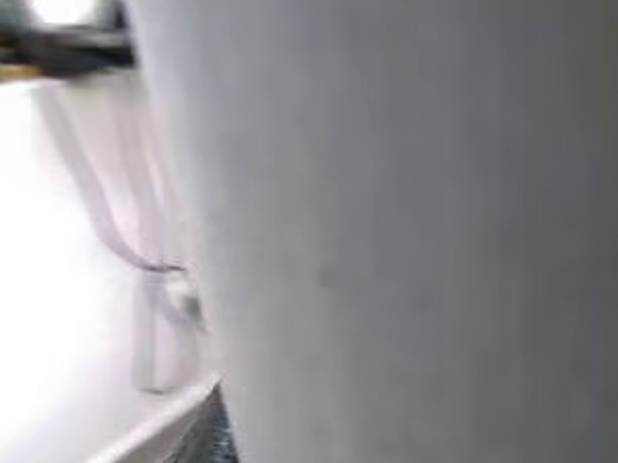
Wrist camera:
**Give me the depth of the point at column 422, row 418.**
Somewhere near 54 mm.

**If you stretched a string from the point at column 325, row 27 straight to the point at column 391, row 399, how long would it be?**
About 24 mm.

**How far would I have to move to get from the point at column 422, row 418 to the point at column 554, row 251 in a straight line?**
Close to 14 mm.

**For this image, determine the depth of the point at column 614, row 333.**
That's 49 mm.

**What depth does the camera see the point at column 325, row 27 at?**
About 49 mm.

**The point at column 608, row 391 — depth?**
Maybe 51 mm.

